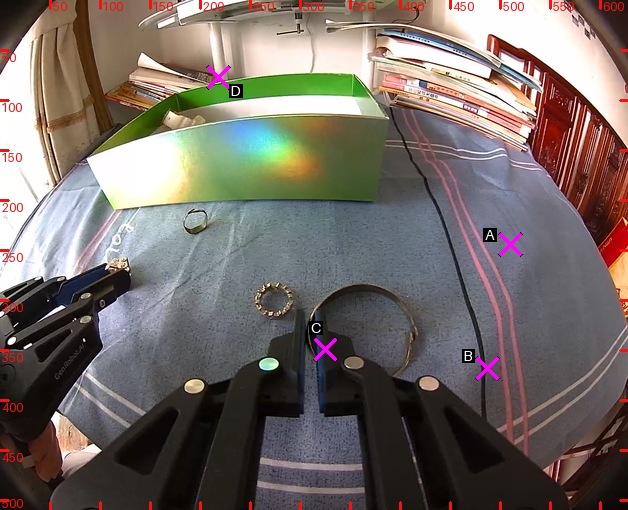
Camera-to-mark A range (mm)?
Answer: roughly 159mm
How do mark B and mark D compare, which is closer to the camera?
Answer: mark B
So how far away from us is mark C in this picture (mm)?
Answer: roughly 90mm
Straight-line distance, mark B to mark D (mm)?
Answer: roughly 677mm
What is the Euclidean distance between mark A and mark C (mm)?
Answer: roughly 190mm
